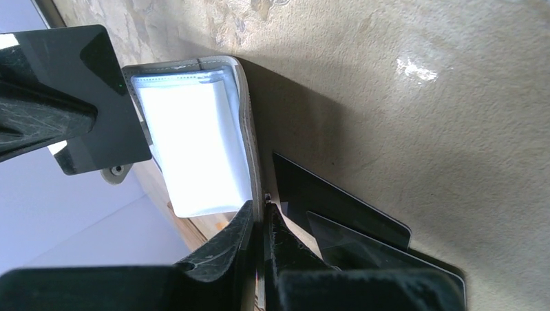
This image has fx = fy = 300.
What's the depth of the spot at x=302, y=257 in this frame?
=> The depth is 8.0 centimetres.
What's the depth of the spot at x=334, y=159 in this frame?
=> The depth is 13.3 centimetres.
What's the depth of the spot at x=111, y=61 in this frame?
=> The depth is 16.0 centimetres.
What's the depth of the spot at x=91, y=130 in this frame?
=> The depth is 17.3 centimetres.
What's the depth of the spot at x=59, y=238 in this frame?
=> The depth is 78.3 centimetres.
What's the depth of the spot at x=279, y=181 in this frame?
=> The depth is 18.2 centimetres.
